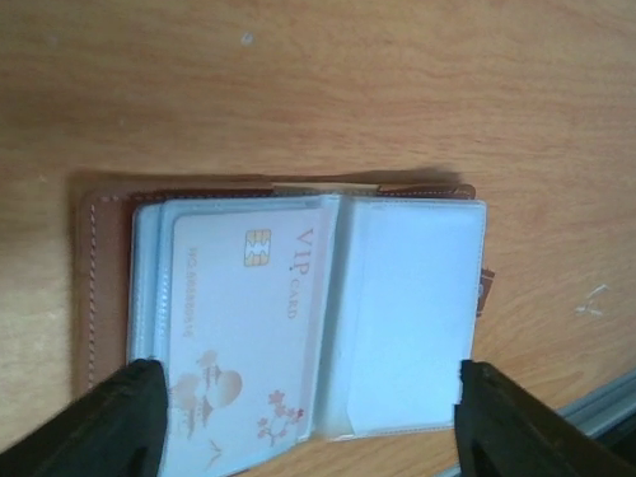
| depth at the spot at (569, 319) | 0.323 metres. |
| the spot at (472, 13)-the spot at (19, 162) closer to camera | The spot at (19, 162). |
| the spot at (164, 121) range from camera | 0.134 metres. |
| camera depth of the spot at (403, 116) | 0.187 metres. |
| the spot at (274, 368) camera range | 0.167 metres. |
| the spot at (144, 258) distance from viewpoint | 0.129 metres. |
